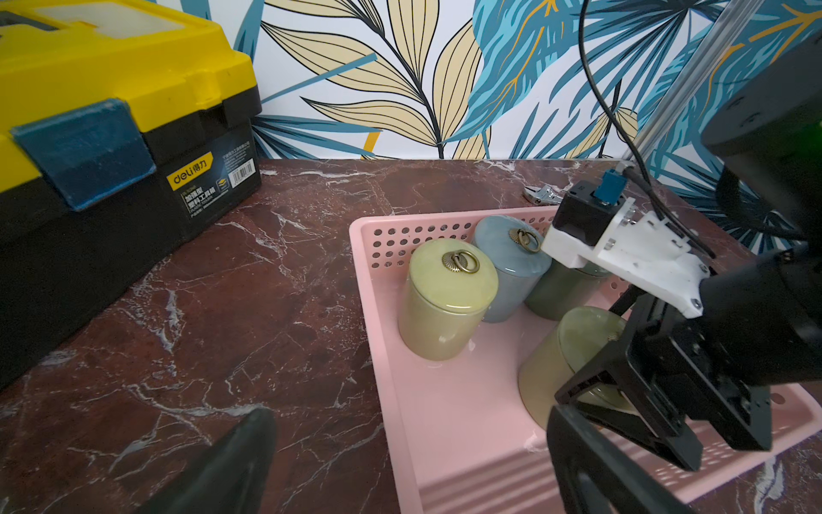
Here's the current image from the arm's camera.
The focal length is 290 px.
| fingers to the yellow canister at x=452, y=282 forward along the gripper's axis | 13.7cm |
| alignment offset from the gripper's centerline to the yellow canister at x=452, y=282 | 3.4cm to the right, then 3.6cm down |
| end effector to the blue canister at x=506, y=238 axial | 19.6cm |
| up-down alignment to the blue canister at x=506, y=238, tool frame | 2.5cm down |
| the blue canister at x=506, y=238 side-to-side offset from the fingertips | 9.4cm to the right |
